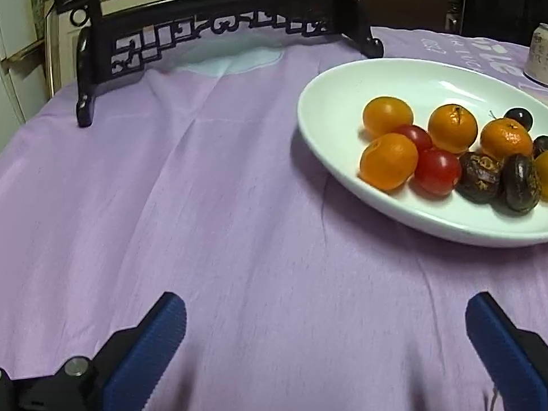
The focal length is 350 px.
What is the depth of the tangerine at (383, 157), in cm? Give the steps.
Physical size: about 3.2 cm
Edges: (369, 144), (407, 179)
Size in the image = sqrt((407 - 369)^2 + (179 - 144)^2) = 52 px
Depth = focal length * physical size / size in the image = 350 * 3.2 / 52 = 21.5 cm
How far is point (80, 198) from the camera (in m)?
0.219
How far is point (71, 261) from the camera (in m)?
0.176
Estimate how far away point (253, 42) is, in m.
0.456
